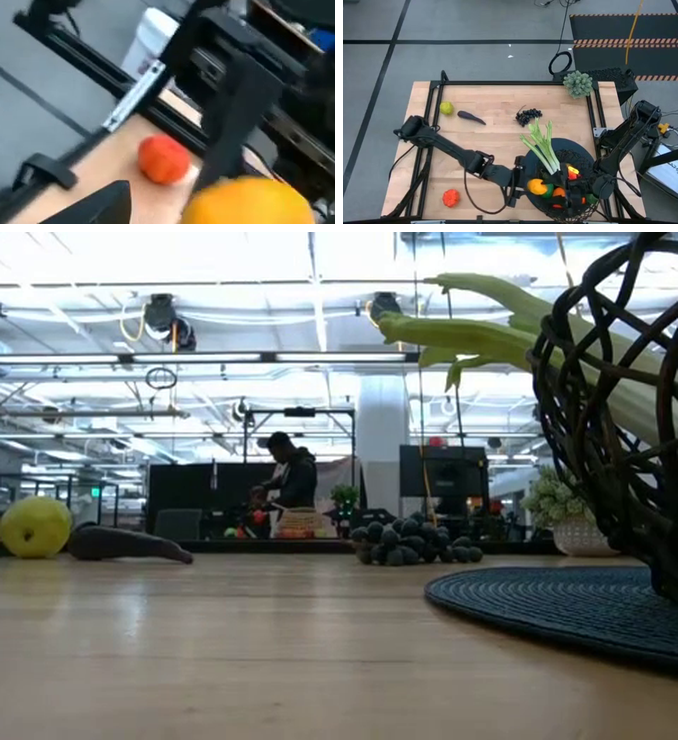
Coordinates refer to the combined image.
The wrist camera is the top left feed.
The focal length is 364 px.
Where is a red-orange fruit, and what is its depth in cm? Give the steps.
Pixel: (166, 161)
Endpoints: (144, 140), (182, 178)
Span in the image = sqrt((182 - 144)^2 + (178 - 140)^2) = 54 px
Actual span: about 7.8 cm
Depth = focal length * actual span / span in the image = 364 * 7.8 / 54 = 52.6 cm
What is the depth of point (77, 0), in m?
0.65
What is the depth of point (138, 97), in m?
0.60
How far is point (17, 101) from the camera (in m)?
1.78
